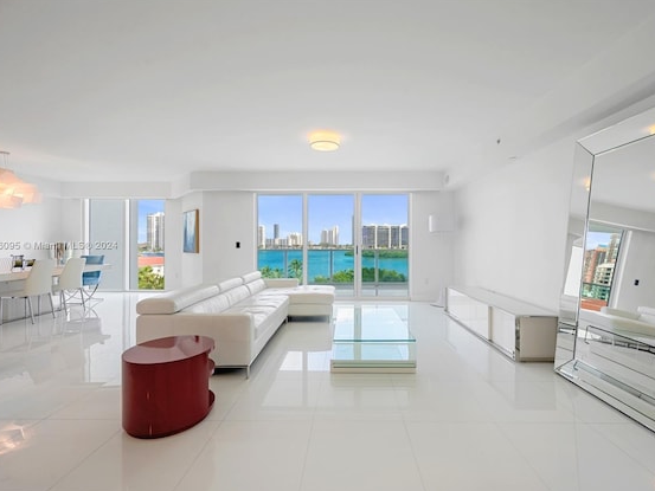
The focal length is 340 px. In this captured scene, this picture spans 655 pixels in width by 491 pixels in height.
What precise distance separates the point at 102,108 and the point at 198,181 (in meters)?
3.22

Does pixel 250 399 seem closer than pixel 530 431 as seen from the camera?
No

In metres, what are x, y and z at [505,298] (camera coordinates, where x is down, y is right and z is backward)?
(0.71, 2.37, -4.39)

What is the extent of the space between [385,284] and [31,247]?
7726 millimetres

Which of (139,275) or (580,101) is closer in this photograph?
(580,101)

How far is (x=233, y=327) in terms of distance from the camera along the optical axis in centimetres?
308

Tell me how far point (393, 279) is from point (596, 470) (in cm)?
567

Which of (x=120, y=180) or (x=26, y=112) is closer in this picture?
(x=26, y=112)

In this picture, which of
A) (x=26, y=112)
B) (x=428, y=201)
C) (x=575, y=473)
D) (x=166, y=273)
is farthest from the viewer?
(x=166, y=273)

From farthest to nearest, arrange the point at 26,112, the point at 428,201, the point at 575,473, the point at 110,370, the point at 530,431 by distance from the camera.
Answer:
1. the point at 428,201
2. the point at 26,112
3. the point at 110,370
4. the point at 530,431
5. the point at 575,473

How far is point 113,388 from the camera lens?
9.50 ft

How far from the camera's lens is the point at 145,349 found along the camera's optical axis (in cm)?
241

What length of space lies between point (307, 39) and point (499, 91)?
192 centimetres

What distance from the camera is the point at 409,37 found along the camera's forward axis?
238 cm

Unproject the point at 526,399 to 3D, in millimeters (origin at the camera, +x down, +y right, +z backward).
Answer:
(1188, 1541, -2543)

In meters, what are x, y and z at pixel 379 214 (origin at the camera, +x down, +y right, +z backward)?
(-0.67, 1.15, -7.29)

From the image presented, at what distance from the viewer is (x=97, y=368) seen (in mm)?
3353

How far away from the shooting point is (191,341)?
2.59m

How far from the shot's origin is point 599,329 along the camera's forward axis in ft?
8.96

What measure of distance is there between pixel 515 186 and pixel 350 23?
3340 millimetres

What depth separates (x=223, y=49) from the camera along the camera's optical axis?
2608mm

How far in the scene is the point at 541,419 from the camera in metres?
2.24

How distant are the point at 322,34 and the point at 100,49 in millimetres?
1690
